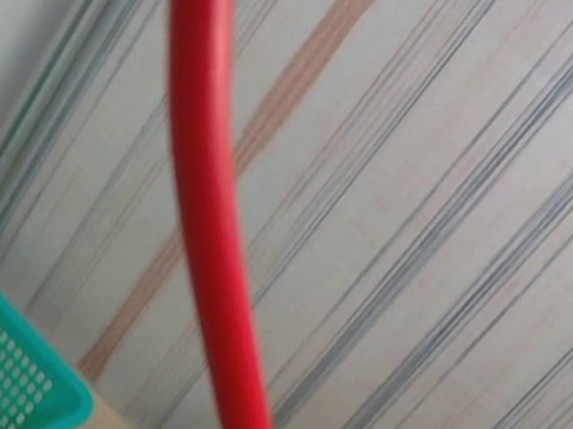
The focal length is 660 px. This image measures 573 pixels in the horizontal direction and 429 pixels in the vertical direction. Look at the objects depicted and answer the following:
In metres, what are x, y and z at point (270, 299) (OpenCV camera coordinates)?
(-0.018, 0.098, 0.753)

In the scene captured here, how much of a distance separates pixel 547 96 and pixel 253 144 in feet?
1.032

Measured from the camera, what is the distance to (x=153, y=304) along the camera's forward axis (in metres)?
0.804

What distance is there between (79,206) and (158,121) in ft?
0.507

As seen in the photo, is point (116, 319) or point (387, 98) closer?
point (387, 98)

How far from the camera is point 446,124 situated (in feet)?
2.229

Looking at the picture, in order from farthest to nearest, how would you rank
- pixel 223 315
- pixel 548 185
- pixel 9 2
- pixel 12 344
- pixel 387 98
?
pixel 9 2 → pixel 387 98 → pixel 548 185 → pixel 12 344 → pixel 223 315

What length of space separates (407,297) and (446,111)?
200 mm

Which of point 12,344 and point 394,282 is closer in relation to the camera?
point 12,344

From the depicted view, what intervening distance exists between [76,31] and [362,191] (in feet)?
1.300

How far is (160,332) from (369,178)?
0.321m

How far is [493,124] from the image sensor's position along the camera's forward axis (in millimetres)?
664

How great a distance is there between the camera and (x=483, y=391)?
678mm

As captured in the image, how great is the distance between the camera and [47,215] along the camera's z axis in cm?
84.9

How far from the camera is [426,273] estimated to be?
2.273ft

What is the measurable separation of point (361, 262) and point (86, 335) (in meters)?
0.376

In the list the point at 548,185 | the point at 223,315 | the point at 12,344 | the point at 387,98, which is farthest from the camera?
the point at 387,98

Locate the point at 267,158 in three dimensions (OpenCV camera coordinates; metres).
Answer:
(-0.022, -0.063, 0.746)

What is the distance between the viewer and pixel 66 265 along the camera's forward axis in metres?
0.843

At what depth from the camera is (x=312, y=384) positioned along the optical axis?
740mm

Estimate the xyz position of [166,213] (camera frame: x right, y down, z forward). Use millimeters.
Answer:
(-144, 0, 792)

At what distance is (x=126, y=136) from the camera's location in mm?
803

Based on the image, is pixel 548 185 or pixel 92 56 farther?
pixel 92 56
